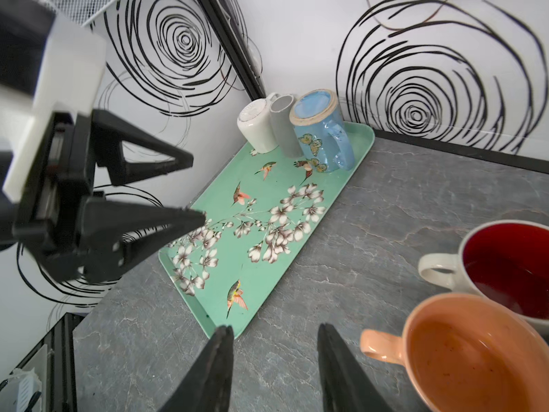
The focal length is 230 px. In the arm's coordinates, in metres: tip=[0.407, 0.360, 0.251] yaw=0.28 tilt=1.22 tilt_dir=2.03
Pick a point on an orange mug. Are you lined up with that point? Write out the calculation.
Orange mug: at (469, 356)
Spot straight below the gripper: (362, 386)
Offset right in the image ~ 0.109 m
Offset up in the image ~ 0.017 m
Image right, in the arm's axes = (cos(yaw), sin(yaw)) = (cos(0.28), sin(0.28)) = (0.961, 0.276)
Image up, in the arm's axes = (-sin(yaw), cos(yaw)) = (-0.276, 0.961)
Move = offset right * image right + offset up * image up = 0.109 * (0.961, 0.276) + 0.017 * (-0.276, 0.961) = (0.100, 0.046) m
Target = tip + move = (0.407, 0.360) + (0.100, 0.046) = (0.507, 0.406) m
Length of the move = sqrt(0.100**2 + 0.046**2) = 0.110 m
Lined up (within 0.02 m)? 0.110 >= 0.02, so no
